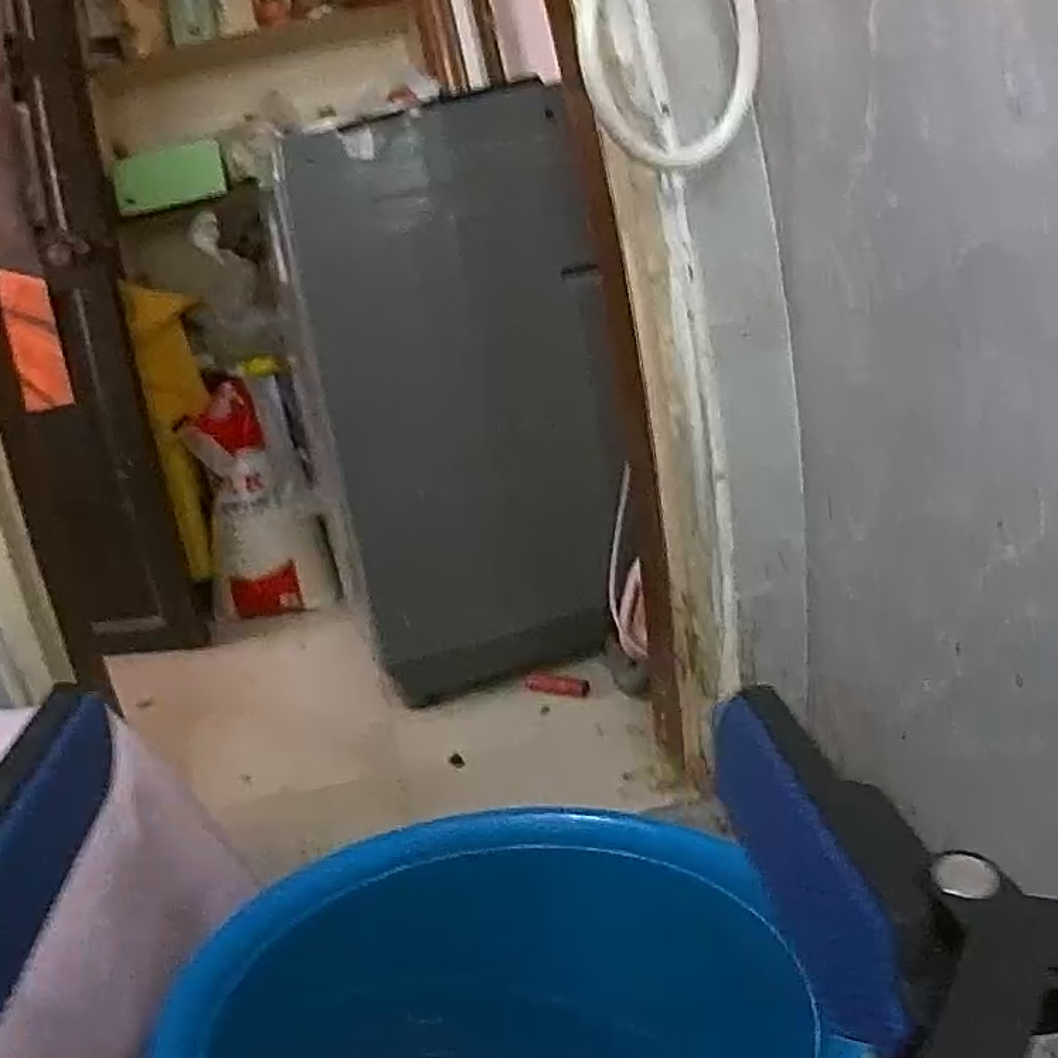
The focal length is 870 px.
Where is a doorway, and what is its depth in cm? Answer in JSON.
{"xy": [272, 26], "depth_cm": 188.1}
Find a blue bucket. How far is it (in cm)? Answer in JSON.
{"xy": [517, 972], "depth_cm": 39.9}
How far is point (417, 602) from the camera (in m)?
1.254
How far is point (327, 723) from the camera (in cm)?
131.9
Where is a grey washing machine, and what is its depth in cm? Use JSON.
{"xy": [438, 275], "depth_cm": 115.6}
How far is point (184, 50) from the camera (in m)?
1.862
